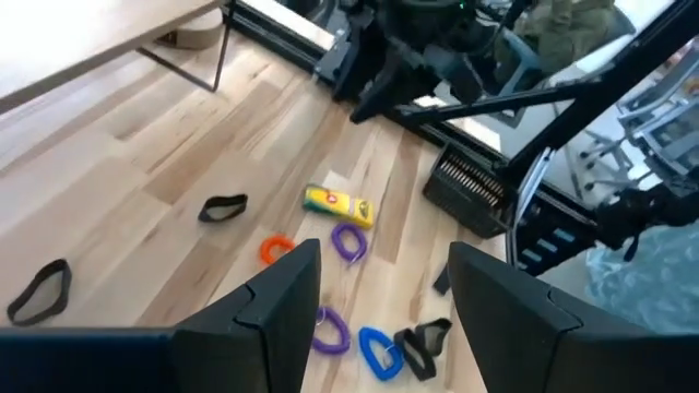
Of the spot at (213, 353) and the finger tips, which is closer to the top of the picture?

the finger tips

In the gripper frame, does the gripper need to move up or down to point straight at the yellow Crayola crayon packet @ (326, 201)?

down

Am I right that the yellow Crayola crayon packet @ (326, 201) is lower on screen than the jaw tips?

no

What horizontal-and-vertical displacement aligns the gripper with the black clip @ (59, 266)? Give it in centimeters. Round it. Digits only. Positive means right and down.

(-26, 10)

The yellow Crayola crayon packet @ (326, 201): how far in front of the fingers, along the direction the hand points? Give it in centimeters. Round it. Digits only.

34

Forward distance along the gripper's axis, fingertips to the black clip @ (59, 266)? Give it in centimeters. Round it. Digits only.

16

